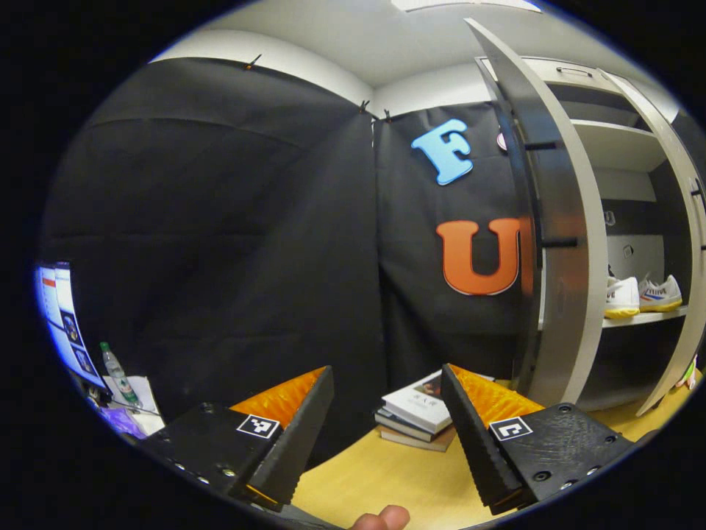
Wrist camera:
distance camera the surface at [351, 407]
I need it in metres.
0.739
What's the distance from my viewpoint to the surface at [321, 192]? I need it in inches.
28.7
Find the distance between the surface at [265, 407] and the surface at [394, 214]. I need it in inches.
34.6
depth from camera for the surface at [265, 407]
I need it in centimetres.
9.1
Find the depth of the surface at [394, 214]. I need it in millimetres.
890
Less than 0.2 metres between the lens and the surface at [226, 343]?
no
